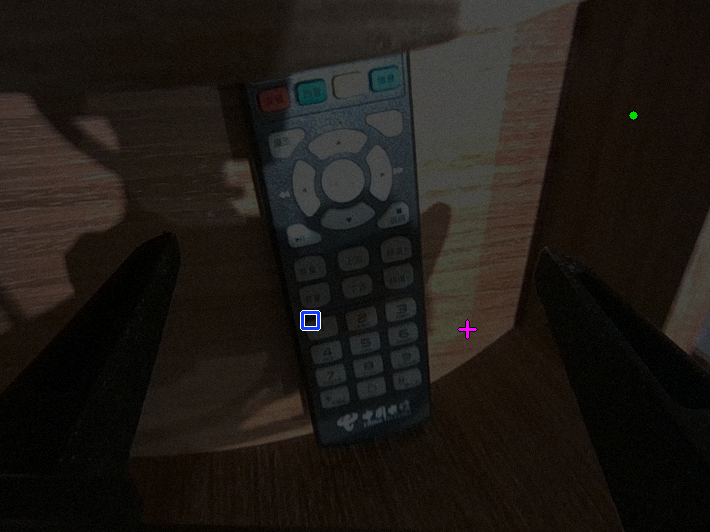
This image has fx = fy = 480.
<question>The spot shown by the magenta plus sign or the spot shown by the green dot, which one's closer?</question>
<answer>spot shown by the green dot</answer>
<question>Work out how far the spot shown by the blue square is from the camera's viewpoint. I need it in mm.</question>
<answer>167</answer>
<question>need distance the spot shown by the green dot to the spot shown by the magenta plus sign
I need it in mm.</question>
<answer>103</answer>
